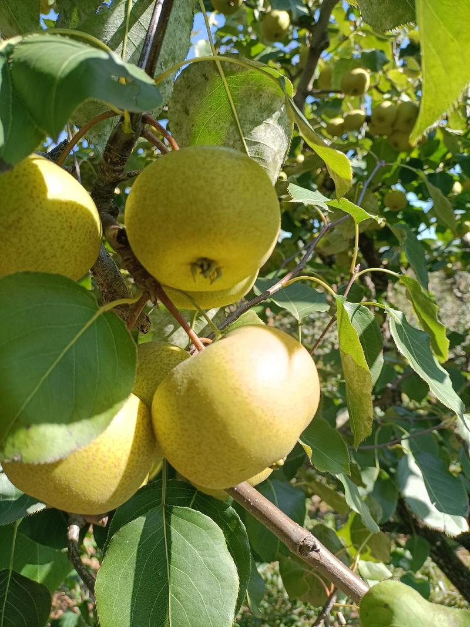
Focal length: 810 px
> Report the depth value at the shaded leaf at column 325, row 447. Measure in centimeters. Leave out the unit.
46.5
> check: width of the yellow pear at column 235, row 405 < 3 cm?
No
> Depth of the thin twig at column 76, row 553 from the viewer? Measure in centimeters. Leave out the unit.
45.9
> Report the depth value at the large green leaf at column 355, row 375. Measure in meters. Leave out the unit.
0.407
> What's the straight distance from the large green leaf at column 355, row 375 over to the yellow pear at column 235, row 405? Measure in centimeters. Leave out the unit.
9.7
